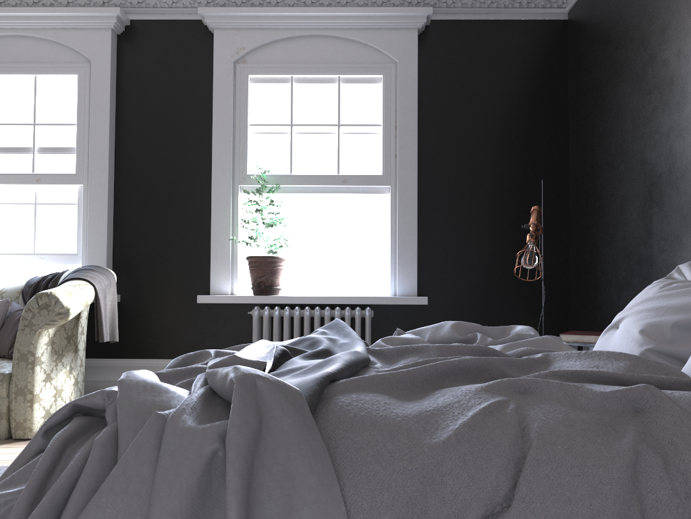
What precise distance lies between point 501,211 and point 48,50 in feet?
14.4

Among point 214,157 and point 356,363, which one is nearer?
point 356,363

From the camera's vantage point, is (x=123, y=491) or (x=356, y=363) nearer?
(x=123, y=491)

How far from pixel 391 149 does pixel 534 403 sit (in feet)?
13.5

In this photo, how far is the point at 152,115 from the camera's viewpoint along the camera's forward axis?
218 inches

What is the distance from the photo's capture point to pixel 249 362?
152 cm

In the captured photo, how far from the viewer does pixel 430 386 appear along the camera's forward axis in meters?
1.76

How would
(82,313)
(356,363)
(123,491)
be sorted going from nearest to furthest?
(123,491)
(356,363)
(82,313)

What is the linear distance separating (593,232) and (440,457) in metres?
4.08

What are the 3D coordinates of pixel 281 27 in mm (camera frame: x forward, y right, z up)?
(5382, -580, 2193)

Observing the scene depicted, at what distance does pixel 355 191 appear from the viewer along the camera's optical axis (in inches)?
213

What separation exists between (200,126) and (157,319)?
1822 millimetres

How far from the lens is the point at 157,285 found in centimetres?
547

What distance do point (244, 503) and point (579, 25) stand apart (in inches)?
209

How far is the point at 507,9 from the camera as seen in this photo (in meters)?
5.48

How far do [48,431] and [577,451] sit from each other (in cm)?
127

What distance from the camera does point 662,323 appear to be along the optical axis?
7.92 ft

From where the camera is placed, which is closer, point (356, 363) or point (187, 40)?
point (356, 363)

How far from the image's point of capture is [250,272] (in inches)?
206

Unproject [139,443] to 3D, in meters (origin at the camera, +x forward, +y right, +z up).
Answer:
(1.25, -0.43, -0.36)

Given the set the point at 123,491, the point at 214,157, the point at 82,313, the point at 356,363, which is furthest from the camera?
the point at 214,157

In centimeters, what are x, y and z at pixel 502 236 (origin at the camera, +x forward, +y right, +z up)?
(544, 143, 32)

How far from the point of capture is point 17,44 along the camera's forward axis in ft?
18.0
